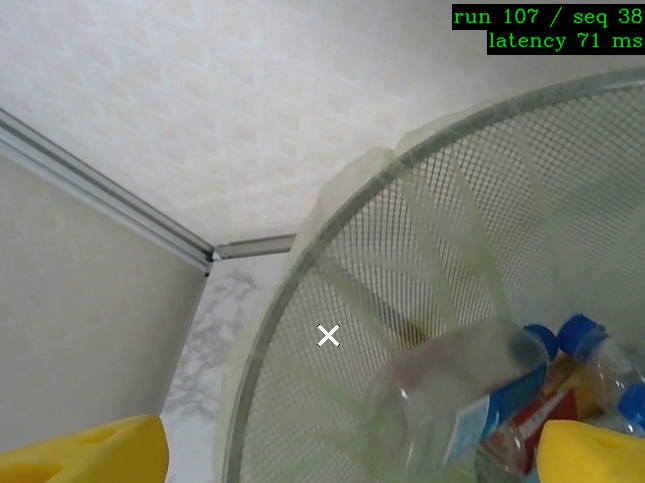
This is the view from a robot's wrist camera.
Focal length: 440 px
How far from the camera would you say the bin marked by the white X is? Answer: ~22.6 centimetres
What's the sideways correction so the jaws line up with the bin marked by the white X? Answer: 1.3 centimetres left
